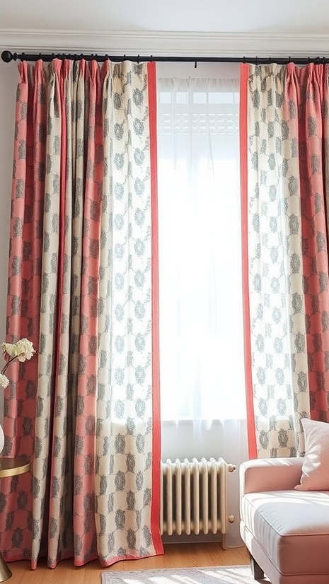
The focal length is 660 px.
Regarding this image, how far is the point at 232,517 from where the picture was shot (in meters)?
3.67

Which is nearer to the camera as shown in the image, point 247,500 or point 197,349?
point 247,500

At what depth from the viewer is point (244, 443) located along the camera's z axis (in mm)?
3775

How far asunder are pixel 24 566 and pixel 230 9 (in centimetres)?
314

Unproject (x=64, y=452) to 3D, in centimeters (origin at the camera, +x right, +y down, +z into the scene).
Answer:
(-53, 85, 353)

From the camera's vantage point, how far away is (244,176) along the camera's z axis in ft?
12.6

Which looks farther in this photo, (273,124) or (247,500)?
(273,124)

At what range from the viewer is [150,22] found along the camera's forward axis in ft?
12.1

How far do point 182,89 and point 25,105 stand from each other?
3.08 ft

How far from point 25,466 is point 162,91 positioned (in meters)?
2.27

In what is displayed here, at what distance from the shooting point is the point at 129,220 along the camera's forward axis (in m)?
3.77

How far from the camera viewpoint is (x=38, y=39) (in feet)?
12.4

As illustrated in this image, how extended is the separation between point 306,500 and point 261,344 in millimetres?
1061

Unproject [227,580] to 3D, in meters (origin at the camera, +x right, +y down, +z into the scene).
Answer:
(0.31, 1.41, 3.21)

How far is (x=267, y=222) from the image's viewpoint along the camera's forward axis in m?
3.84

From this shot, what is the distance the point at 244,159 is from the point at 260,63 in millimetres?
592

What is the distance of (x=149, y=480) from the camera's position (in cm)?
364

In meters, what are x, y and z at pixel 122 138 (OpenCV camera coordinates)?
(-0.24, -0.88, 3.80)

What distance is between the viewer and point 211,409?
12.5 feet

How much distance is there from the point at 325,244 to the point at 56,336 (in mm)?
1589
